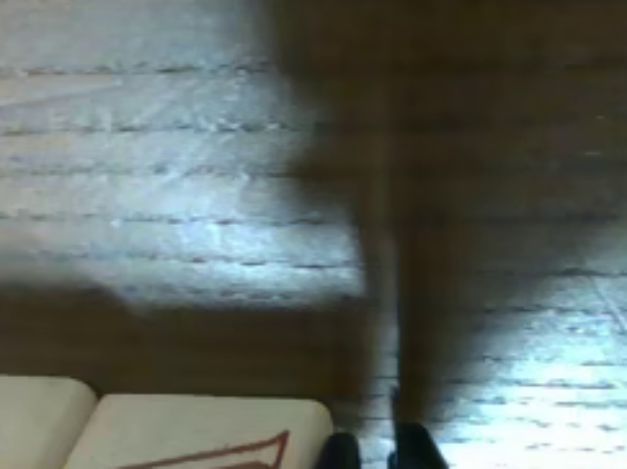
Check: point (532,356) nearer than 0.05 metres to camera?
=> No
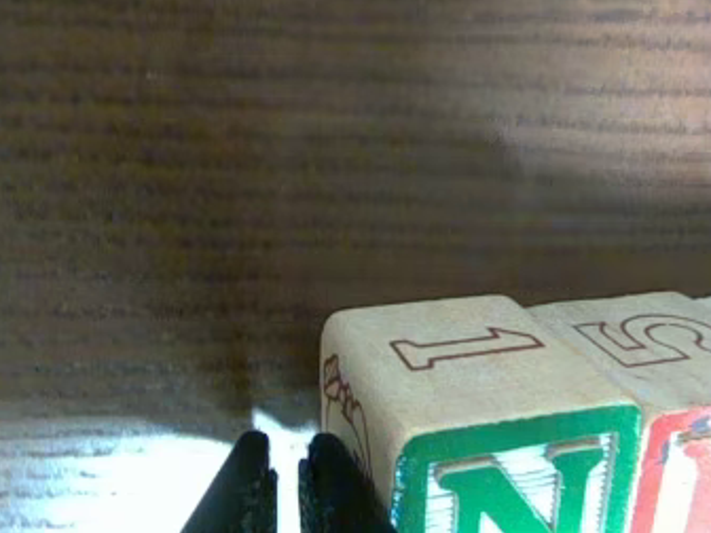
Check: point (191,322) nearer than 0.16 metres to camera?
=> Yes
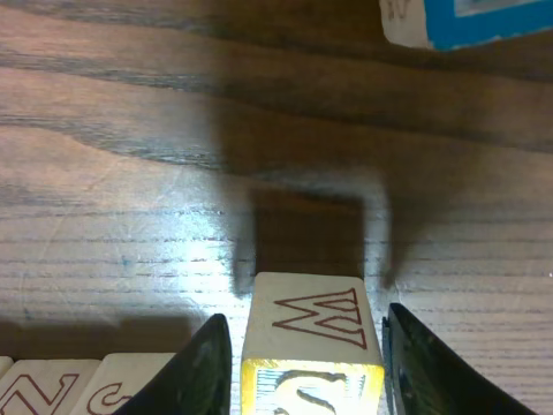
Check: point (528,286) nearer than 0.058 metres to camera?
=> No
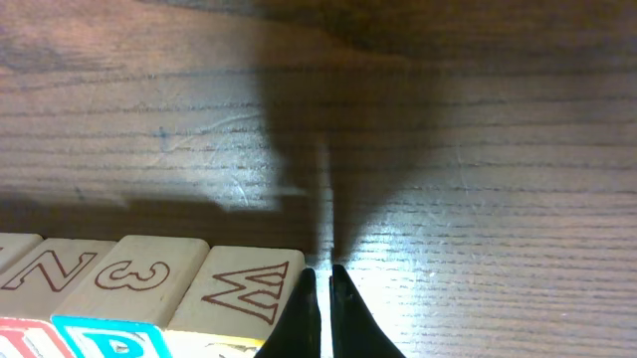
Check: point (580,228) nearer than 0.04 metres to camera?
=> No
